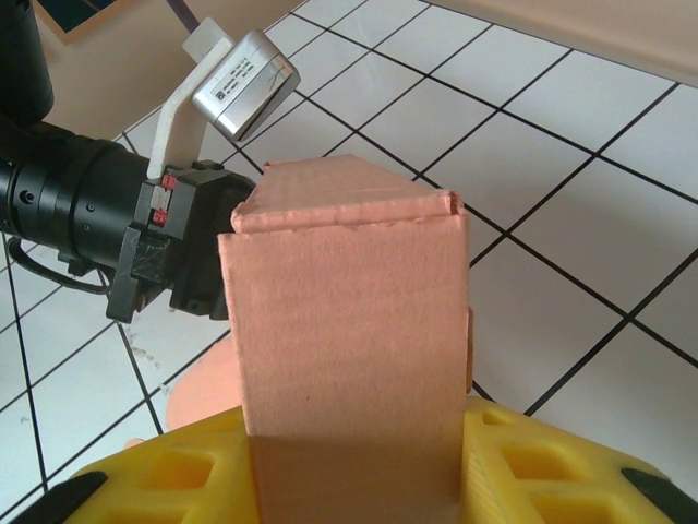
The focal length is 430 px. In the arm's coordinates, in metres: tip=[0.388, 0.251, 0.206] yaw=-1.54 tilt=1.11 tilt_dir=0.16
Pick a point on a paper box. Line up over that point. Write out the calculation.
Paper box: at (345, 257)
Going straight down, the gripper lands at: (358, 425)
Error right in the picture ≈ 0.010 m (as if seen from straight overhead; perspective puts the point's pixel left of the landing spot)
Error up in the picture ≈ 0.014 m
Picture right, in the arm's axes = (cos(yaw), sin(yaw)) = (cos(-1.54), sin(-1.54)) = (0.031, -1.000)
Picture up, in the arm's axes = (-sin(yaw), cos(yaw)) = (1.000, 0.031)
Move = error right × picture right + error up × picture up = 0.010 × (0.031, -1.000) + 0.014 × (1.000, 0.031) = (0.014, -0.010) m
New position = tip + move = (0.388, 0.251) + (0.014, -0.010) = (0.402, 0.241) m
Distance to move = √(0.014² + (-0.010)²) = 0.017 m
Lined up before moving (within 0.02 m)? 0.017 < 0.02, so yes
